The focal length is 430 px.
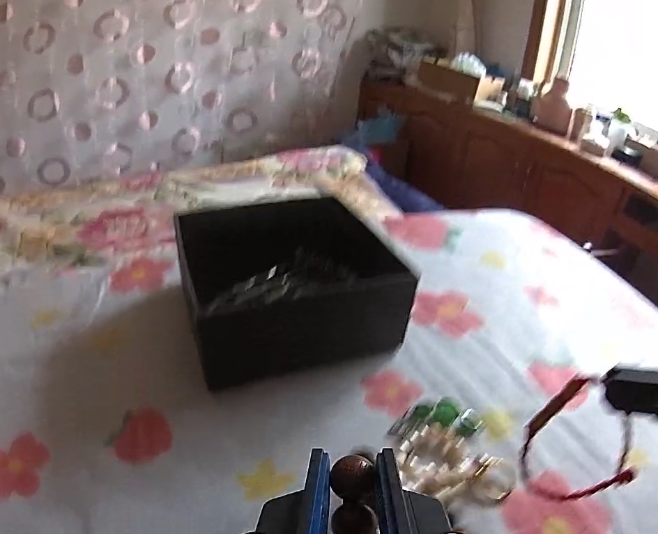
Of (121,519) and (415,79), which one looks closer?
(121,519)

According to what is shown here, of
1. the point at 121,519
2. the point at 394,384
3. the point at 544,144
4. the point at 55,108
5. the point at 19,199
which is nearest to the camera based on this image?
the point at 121,519

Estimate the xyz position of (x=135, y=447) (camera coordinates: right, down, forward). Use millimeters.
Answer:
(-103, 89, 193)

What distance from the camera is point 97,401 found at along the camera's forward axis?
0.708 ft

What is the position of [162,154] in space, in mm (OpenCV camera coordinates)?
(-806, -578, 1942)

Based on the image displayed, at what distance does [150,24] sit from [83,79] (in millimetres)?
371

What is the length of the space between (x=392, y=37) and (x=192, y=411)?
231.9cm

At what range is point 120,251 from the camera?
891 millimetres

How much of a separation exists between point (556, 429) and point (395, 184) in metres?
1.165

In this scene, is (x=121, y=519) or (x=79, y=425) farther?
(x=79, y=425)

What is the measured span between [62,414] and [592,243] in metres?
1.501

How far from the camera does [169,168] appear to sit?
1998 mm

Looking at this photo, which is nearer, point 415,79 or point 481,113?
point 481,113

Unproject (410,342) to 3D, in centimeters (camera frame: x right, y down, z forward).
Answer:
(5.4, 5.0, 28.1)

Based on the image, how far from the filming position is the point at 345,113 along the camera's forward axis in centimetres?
227.2

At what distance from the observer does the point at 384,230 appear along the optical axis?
42.5cm

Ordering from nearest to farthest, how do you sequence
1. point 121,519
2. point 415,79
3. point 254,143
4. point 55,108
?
point 121,519
point 55,108
point 415,79
point 254,143

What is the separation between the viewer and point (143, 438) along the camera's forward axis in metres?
0.198

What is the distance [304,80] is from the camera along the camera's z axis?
206.1 cm

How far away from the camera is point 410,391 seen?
0.793ft

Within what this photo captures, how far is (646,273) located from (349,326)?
160.6 cm

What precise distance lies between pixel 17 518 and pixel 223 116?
208.1cm

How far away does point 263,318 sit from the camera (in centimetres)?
21.7
